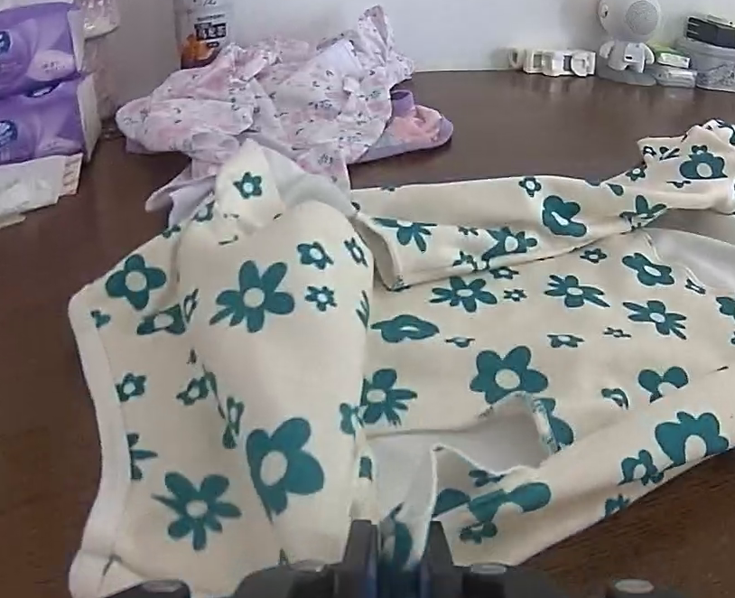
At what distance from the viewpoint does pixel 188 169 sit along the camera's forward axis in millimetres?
468

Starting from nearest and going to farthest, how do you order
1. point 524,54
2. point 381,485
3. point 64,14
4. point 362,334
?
point 381,485 < point 362,334 < point 64,14 < point 524,54

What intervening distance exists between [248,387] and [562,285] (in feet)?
0.592

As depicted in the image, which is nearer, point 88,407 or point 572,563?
point 572,563

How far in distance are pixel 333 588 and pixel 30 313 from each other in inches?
11.39

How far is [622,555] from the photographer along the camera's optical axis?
192 mm

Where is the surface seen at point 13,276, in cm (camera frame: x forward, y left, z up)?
(36.4, 21.3, 1.8)

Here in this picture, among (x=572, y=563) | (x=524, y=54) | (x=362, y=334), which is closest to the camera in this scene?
(x=572, y=563)

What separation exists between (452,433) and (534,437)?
30 mm

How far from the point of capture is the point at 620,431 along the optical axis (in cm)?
21.0

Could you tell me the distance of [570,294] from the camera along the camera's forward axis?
325 millimetres

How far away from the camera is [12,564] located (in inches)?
7.53

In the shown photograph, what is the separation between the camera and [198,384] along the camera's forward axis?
0.253 metres

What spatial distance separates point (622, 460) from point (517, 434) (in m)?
0.046

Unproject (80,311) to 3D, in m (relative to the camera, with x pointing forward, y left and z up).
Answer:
(0.294, 0.134, -0.003)

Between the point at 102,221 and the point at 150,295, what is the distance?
0.502 feet

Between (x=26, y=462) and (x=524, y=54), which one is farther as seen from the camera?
(x=524, y=54)

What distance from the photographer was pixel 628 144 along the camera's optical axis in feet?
1.844

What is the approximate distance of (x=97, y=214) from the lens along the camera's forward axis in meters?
0.432

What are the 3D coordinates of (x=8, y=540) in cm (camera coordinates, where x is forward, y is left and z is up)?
(20.0, 12.7, -8.1)

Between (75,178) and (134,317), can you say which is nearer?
(134,317)

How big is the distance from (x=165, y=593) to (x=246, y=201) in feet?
0.827

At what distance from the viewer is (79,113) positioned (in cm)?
49.7
